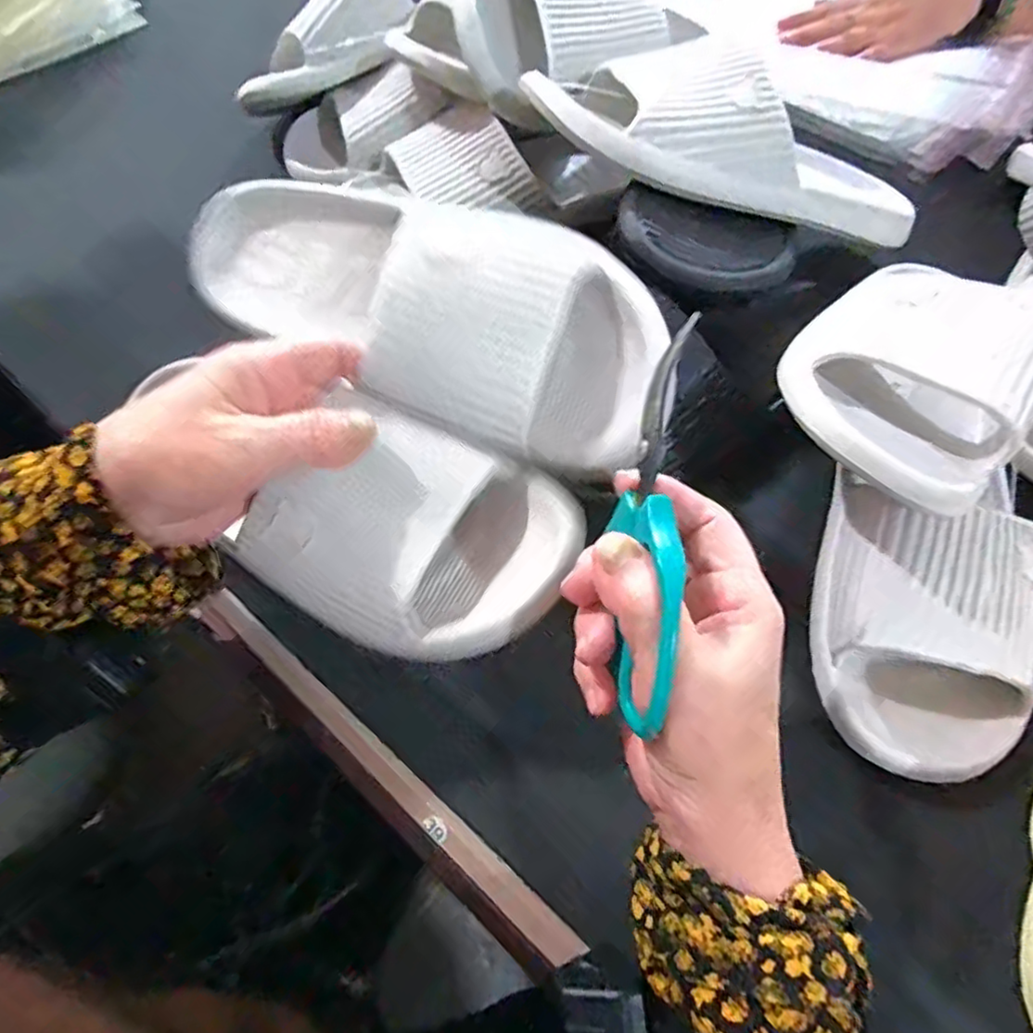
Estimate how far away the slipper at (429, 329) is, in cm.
31.1
